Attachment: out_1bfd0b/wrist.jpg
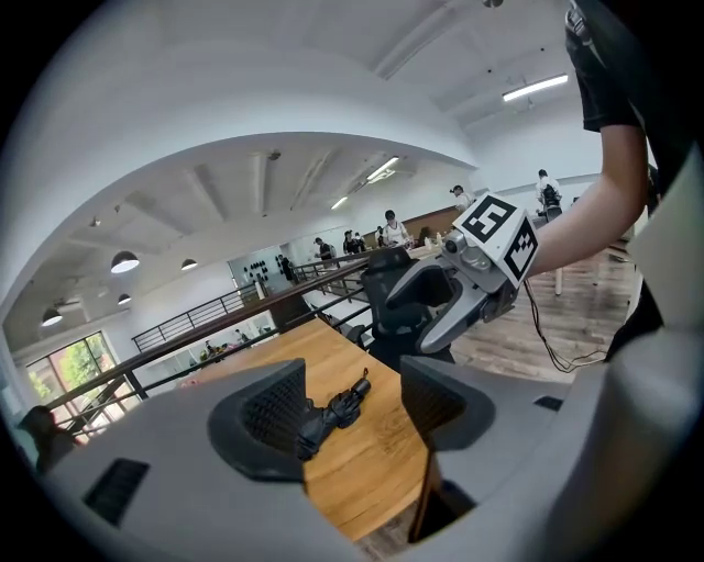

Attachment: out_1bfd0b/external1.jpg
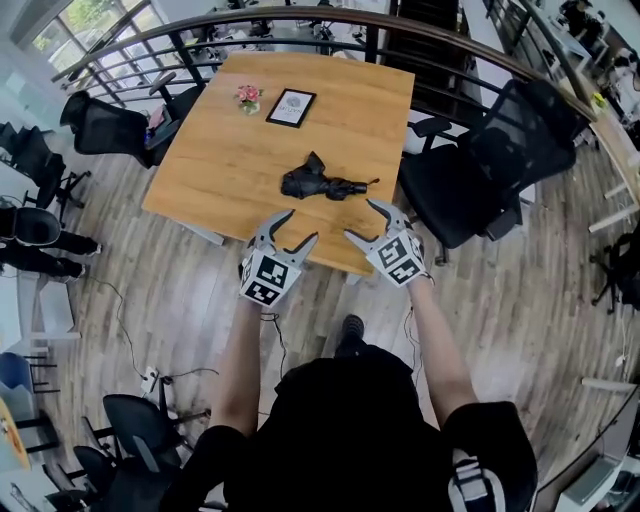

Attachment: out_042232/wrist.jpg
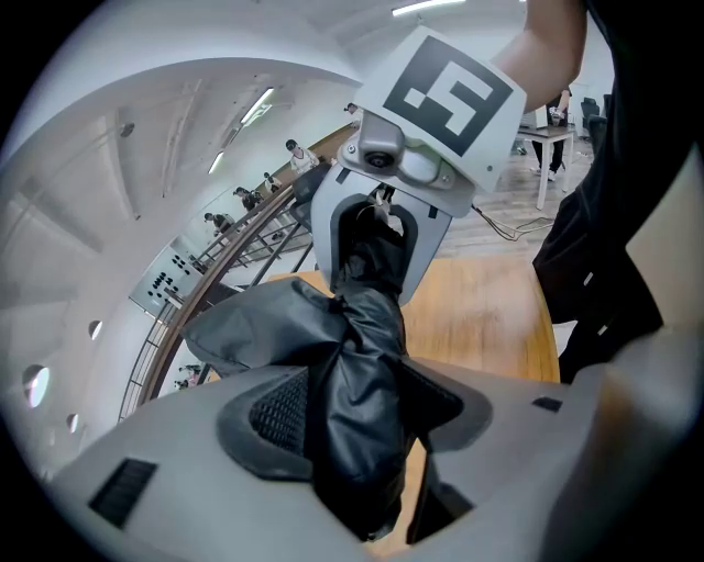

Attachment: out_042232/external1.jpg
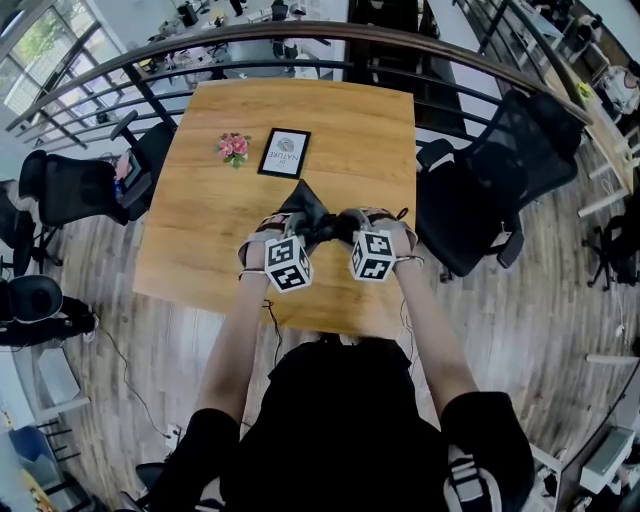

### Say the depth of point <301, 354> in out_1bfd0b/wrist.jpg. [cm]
70.8 cm

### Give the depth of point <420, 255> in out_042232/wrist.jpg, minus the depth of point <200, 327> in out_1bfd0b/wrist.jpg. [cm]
-68.5 cm

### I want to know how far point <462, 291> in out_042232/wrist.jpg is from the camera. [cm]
31.5 cm

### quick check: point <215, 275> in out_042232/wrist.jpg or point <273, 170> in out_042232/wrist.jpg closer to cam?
Point <215, 275> in out_042232/wrist.jpg

